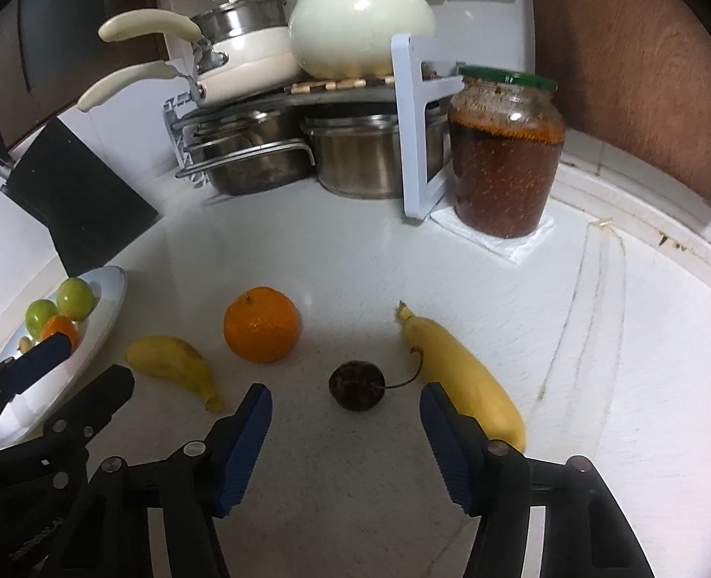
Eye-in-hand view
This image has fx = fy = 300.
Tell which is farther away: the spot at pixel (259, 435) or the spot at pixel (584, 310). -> The spot at pixel (584, 310).
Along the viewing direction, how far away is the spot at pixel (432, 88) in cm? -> Approximately 19.7 centimetres.
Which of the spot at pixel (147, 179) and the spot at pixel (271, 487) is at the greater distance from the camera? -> The spot at pixel (147, 179).
